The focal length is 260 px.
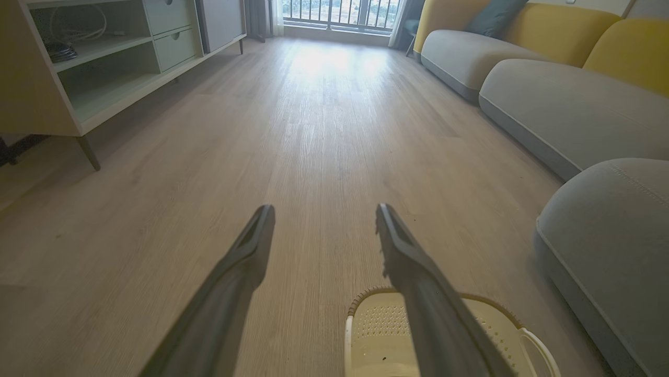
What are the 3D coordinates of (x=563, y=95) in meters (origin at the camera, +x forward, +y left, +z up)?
(1.041, -0.983, 0.368)

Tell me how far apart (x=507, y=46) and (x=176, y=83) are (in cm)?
227.3

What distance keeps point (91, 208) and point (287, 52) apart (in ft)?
7.73

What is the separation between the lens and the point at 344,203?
85.3 centimetres

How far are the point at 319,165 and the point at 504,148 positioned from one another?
957mm

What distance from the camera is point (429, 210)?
0.86 meters

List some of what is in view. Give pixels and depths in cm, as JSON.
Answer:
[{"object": "basket", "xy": [371, 326], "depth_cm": 47.7}]

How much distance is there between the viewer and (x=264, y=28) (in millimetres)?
3009

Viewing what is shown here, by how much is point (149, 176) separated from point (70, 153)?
0.40 meters

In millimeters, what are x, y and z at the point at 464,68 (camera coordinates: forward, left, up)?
(1775, -935, 799)

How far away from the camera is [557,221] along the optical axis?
59.2cm

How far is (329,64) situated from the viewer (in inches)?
93.28

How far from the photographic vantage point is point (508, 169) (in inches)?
43.87

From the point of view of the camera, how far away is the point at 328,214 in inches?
31.76

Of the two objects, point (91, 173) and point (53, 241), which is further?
point (91, 173)

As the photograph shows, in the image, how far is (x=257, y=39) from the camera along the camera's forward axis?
3.07 metres

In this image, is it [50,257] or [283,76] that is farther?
[283,76]

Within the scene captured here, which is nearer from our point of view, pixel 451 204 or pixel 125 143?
pixel 451 204
